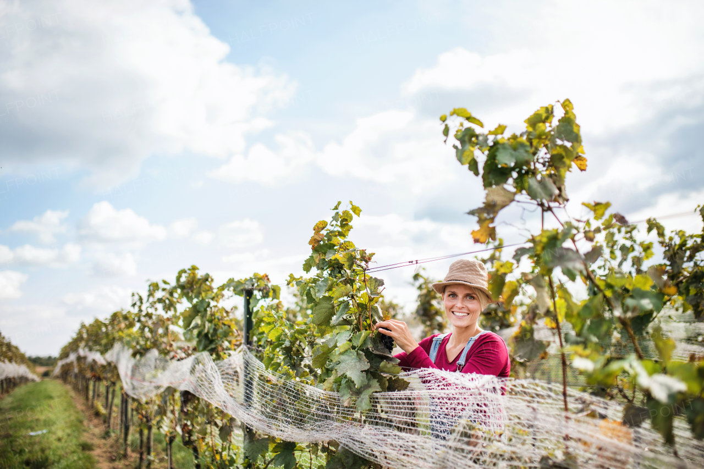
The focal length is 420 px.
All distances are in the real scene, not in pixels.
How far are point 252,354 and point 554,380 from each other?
5.43 m

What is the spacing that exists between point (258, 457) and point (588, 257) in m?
2.72

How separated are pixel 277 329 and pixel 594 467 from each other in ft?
6.84

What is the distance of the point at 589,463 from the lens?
1.20m

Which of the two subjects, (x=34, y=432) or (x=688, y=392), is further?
(x=34, y=432)

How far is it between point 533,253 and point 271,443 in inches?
100

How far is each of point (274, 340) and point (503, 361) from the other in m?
1.65

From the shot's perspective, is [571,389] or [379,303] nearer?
[571,389]

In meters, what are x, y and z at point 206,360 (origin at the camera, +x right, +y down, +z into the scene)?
(-1.26, 1.10, 3.64)

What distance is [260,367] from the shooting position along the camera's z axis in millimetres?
2945

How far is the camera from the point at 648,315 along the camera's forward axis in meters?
1.35

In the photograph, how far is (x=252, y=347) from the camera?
357 cm

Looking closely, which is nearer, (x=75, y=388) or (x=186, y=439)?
(x=186, y=439)

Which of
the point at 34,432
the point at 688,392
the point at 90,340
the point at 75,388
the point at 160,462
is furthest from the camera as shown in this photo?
the point at 75,388

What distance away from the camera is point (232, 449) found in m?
3.94

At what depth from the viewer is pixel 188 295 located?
4.34 m

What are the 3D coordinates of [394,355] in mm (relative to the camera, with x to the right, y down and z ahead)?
(221, 635, 2203)

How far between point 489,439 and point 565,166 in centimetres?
96

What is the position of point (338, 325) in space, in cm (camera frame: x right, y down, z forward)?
(-7, 46, 212)

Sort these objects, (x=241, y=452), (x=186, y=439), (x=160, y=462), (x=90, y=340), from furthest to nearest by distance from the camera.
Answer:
(x=90, y=340) → (x=160, y=462) → (x=186, y=439) → (x=241, y=452)

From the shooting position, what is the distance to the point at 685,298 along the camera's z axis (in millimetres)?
2645

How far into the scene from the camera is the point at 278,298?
11.8 ft

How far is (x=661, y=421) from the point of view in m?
1.01
